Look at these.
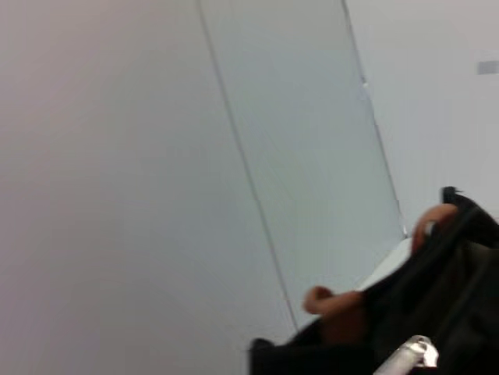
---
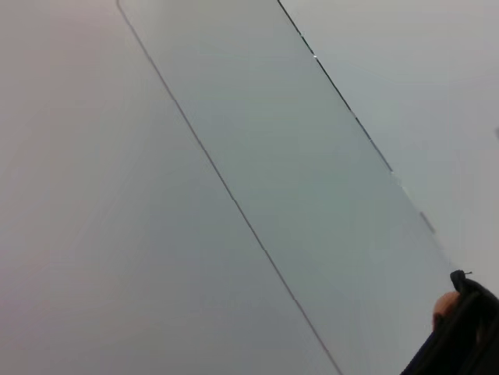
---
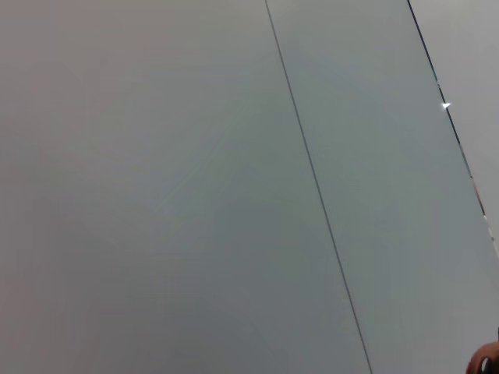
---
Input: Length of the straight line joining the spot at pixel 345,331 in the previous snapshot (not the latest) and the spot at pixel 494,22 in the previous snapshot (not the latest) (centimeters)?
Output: 47.4
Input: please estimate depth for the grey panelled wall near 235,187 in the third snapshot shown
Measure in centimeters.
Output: 49.1
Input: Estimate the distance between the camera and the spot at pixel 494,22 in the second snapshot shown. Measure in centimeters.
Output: 66.9
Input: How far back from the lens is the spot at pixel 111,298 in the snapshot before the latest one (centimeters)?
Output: 43.2
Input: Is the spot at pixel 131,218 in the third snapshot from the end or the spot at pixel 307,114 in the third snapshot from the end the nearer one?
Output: spot at pixel 131,218 in the third snapshot from the end
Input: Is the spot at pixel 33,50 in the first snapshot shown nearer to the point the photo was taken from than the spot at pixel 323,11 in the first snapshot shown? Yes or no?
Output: Yes
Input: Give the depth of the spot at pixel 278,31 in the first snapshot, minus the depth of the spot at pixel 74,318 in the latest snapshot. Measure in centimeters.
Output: 20.9
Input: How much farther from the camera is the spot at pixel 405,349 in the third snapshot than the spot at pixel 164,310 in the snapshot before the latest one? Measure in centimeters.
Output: 11.2
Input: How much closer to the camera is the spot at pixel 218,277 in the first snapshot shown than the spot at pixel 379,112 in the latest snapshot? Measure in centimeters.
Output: 16.8
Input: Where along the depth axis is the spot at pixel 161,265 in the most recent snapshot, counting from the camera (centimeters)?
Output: 42.9
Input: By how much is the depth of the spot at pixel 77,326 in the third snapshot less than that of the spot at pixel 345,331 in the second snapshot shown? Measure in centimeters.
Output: 19.5
